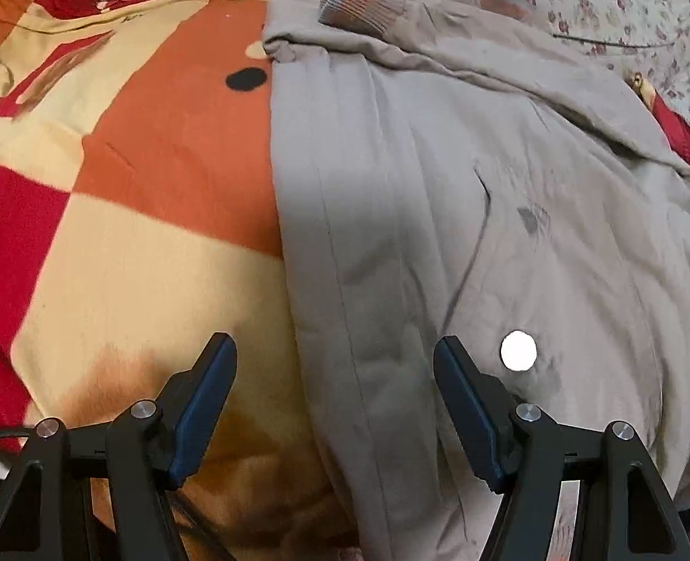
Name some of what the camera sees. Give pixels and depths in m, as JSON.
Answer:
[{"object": "large beige jacket", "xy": [453, 196], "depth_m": 0.154}]

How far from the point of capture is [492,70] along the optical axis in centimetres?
20.6

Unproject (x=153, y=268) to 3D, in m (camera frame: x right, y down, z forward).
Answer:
(-0.082, -0.004, 0.137)

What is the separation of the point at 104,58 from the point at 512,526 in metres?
0.336

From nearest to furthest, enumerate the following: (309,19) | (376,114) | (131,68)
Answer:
1. (376,114)
2. (131,68)
3. (309,19)

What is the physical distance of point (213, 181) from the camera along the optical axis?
0.504ft

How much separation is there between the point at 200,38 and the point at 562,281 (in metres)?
0.308

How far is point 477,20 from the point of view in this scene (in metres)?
0.264

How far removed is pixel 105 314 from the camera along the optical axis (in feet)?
0.416

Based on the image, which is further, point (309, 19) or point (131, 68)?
point (309, 19)

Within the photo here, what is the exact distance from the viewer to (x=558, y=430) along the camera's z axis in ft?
0.224

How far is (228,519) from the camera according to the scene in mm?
107

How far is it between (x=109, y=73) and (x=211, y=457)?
0.845 ft

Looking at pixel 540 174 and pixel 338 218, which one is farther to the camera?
pixel 540 174

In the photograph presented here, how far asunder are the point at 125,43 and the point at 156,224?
0.676ft

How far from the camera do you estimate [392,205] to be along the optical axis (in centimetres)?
14.8

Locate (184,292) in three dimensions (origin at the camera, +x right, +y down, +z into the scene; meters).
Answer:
(-0.066, 0.006, 0.135)

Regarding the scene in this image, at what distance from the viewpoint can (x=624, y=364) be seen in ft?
0.438
